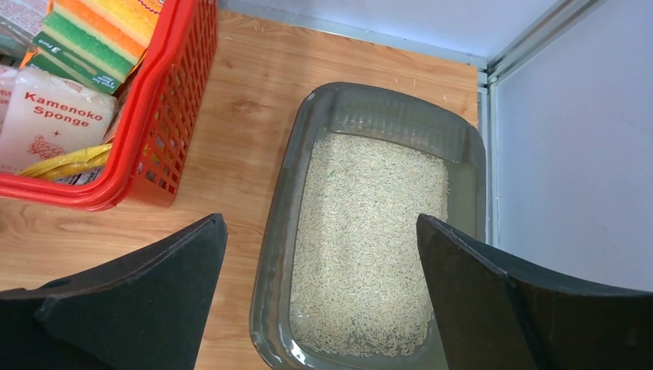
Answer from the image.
Prompt: How far forward along the approach axis does the litter box at (363, 111) sit relative to the gripper's fingertips, in centimetres? Format: JSON
Response: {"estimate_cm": 25.7}

Prompt: Left/right offset of the litter box at (363, 111) with respect to the end effector, in centimetres? Format: JSON Use signs: + is right.
Response: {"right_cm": 5.6}

